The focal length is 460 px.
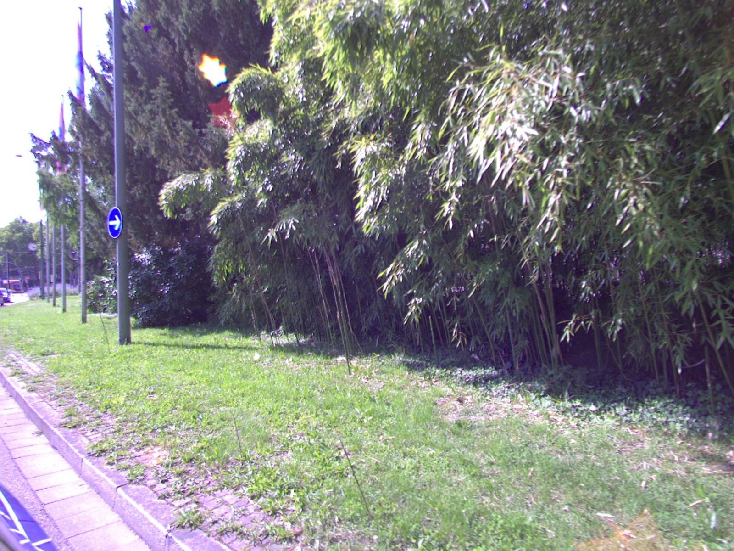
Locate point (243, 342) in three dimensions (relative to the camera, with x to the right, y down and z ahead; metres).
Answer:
(-2.44, 1.30, 9.10)

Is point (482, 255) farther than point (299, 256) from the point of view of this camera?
No

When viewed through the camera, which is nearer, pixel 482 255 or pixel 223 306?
pixel 482 255

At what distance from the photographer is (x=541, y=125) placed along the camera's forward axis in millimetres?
2268

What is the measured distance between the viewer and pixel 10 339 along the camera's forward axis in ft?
36.2

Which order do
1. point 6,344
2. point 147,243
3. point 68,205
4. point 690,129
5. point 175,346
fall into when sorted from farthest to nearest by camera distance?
point 68,205, point 147,243, point 6,344, point 175,346, point 690,129

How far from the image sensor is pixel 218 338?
32.8ft

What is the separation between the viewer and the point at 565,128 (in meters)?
2.33

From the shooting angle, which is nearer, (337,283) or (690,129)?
(690,129)

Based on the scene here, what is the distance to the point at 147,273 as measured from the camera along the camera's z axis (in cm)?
1300

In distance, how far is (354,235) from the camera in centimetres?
674

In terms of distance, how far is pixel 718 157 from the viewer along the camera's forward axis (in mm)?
3128

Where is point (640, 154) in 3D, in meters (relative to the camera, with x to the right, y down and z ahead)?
(1.62, -0.70, 2.70)

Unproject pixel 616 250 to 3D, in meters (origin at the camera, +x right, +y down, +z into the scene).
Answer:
(2.31, -0.22, 4.24)

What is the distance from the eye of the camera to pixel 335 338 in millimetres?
7803

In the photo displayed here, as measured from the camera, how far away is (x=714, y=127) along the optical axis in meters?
3.40

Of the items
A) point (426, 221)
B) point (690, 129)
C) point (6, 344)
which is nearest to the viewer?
point (690, 129)

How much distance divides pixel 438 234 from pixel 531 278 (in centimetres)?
111

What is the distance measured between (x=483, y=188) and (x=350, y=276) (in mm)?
3585

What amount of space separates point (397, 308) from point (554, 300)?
323 centimetres

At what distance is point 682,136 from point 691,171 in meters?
0.23

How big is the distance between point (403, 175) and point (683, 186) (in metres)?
2.64

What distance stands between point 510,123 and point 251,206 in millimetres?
6464
